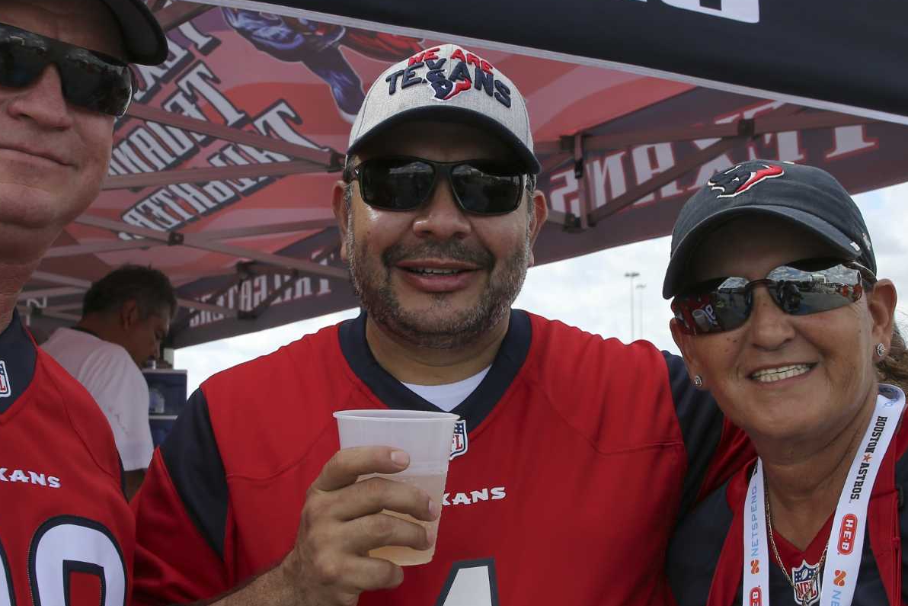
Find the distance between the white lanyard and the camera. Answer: around 762mm
